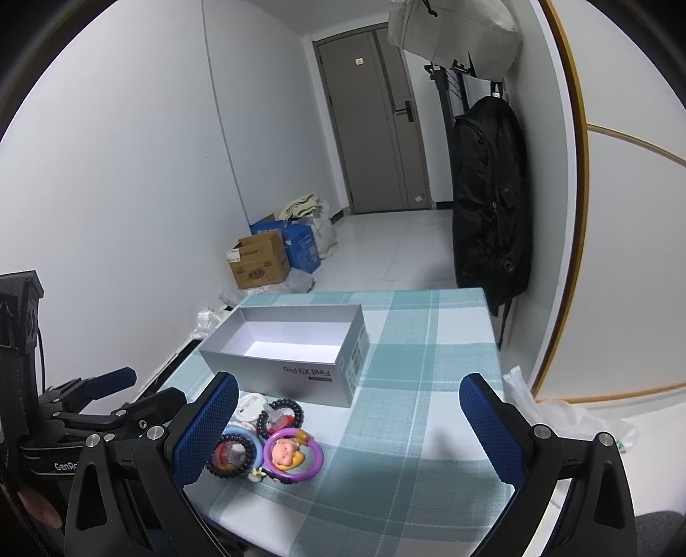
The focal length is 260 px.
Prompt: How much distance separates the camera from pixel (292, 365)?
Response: approximately 23.3 centimetres

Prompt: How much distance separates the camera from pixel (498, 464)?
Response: approximately 6.3 centimetres

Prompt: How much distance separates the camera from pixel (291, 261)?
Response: approximately 144.6 centimetres

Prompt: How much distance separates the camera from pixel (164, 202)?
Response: approximately 88.5 centimetres

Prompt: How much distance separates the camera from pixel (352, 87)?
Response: approximately 191.7 centimetres

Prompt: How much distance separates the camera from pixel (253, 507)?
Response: approximately 16.0 centimetres

